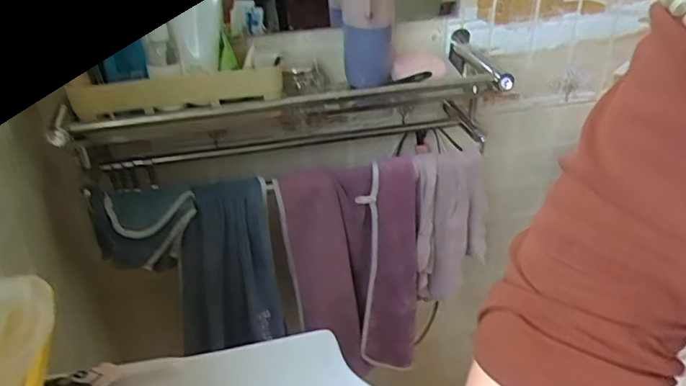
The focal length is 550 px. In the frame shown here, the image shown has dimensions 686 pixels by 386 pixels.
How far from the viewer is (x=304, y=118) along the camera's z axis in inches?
28.22

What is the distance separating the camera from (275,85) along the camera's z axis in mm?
729

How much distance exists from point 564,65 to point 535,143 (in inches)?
5.48

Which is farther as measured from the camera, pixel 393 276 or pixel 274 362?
pixel 393 276

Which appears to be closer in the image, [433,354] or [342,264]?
[342,264]

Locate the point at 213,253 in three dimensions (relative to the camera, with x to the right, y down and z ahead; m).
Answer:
(-0.180, 0.084, 0.766)

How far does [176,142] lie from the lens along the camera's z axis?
76.6 cm

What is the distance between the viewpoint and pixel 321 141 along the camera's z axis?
0.789 meters

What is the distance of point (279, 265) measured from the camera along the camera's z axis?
824 mm

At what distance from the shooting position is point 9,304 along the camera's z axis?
1.172ft

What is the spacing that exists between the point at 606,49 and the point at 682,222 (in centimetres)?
76.6

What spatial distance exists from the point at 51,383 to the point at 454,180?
0.576m

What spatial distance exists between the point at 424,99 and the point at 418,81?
0.029 meters

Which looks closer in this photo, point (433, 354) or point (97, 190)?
point (97, 190)

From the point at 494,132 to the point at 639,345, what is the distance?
71.2cm

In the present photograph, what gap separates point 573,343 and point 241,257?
599mm

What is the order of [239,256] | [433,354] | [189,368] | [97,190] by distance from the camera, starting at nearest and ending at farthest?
[189,368]
[97,190]
[239,256]
[433,354]

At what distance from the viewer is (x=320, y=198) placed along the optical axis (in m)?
0.768

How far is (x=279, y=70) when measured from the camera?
0.701 metres

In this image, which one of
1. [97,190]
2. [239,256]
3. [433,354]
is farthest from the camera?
[433,354]

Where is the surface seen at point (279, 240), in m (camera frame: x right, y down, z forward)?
(-0.092, 0.070, 0.803)

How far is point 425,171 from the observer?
79.5 centimetres

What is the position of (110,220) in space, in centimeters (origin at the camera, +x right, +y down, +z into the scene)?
(-29.3, 3.5, 69.3)
